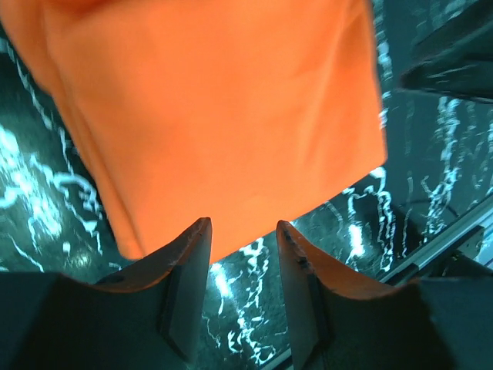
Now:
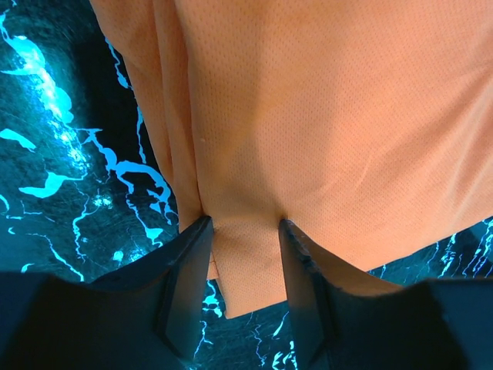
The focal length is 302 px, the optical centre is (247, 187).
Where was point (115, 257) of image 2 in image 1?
[64, 248]
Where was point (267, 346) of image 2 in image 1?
[217, 325]
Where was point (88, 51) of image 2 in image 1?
[22, 107]
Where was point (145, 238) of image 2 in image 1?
[85, 230]
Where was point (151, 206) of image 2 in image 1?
[84, 205]
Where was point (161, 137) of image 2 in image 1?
[79, 153]
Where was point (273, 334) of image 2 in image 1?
[219, 313]
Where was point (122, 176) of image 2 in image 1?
[58, 185]
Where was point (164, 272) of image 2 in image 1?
on the gripper
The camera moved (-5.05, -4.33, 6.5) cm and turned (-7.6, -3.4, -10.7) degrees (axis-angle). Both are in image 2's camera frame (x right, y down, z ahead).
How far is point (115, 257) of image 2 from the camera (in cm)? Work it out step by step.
Same point in image 1: (64, 248)
Lens distortion: small
Corrected for the turn = (64, 248) rotated by (7.6, 3.4, 10.7) degrees = (85, 174)
Shift in y = 174 - 257 = -83 px
Pixels from centre = 174 - 187 = -13 px
Depth = (focal length * move down - pixels from centre * move ahead) / shift = (302 * (-4.33) - (-13) * 6.5) / (-83) = (-1307.66 - (-84.5)) / (-83) = -1223.16 / (-83) = 14.7 cm
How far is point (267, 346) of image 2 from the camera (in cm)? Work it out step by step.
Same point in image 1: (217, 325)
Lens distortion: small
Corrected for the turn = (217, 325) rotated by (7.6, 3.4, 10.7) degrees = (216, 273)
Shift in y = 273 - 346 = -73 px
Pixels from centre = 273 - 187 = 86 px
Depth = (focal length * move down - pixels from centre * move ahead) / shift = (302 * (-4.33) - 86 * 6.5) / (-73) = (-1307.66 - 559) / (-73) = -1866.66 / (-73) = 25.6 cm
